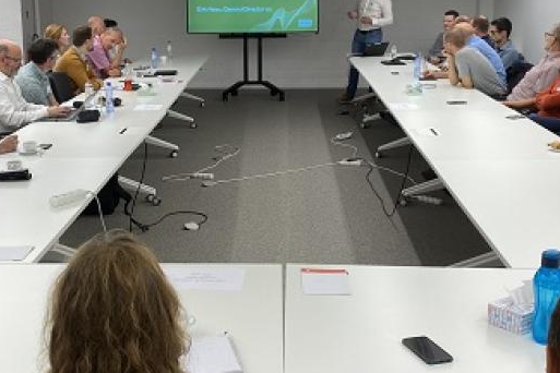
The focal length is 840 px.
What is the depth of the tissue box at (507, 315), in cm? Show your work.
Edges: (487, 315), (531, 315)
Actual size across the view ≈ 13.1 cm
Size in pixels = 531 - 487 = 44 px
Distance from the camera = focal length × actual size / size in pixels = 840 × 13.1 / 44 = 250.1 cm
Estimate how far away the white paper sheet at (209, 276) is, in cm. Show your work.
Edges: (166, 275), (245, 276)
Actual size across the view ≈ 27.3 cm
Size in pixels = √((245 - 166)² + (276 - 275)²) = 79 px
Distance from the camera = focal length × actual size / size in pixels = 840 × 27.3 / 79 = 290.3 cm
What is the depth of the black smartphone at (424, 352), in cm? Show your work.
Edges: (402, 339), (452, 361)
Actual size across the view ≈ 15.2 cm
Size in pixels = √((452 - 402)² + (361 - 339)²) = 55 px
Distance from the camera = focal length × actual size / size in pixels = 840 × 15.2 / 55 = 232.1 cm
